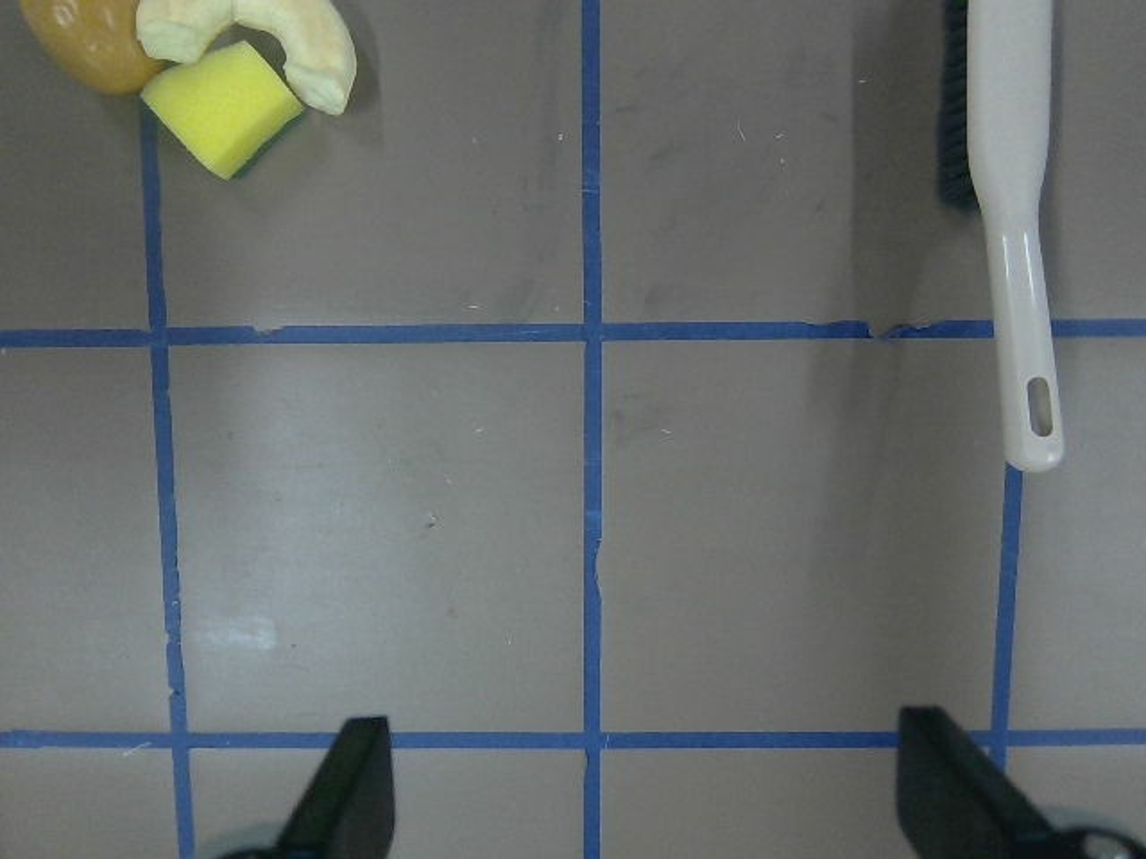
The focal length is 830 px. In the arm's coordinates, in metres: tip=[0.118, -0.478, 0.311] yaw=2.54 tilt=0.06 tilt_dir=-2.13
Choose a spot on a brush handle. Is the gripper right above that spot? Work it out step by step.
Brush handle: pixel (1009, 31)
Spot straight below the gripper: (604, 511)
Offset right in the image ≈ 0.196 m
Offset up in the image ≈ 0.234 m
Image right, in the arm's axes = (cos(yaw), sin(yaw)) = (cos(2.54), sin(2.54)) = (-0.824, 0.566)
Image up, in the arm's axes = (-sin(yaw), cos(yaw)) = (-0.566, -0.824)
Move = offset right × image right + offset up × image up = 0.196 × (-0.824, 0.566) + 0.234 × (-0.566, -0.824) = (-0.294, -0.082) m
Goal = tip + move = (0.118, -0.478) + (-0.294, -0.082) = (-0.176, -0.560) m
Length of the move = √((-0.294)² + (-0.082)²) = 0.305 m
Lined up (within 0.02 m)? 0.305 ≥ 0.02, so no
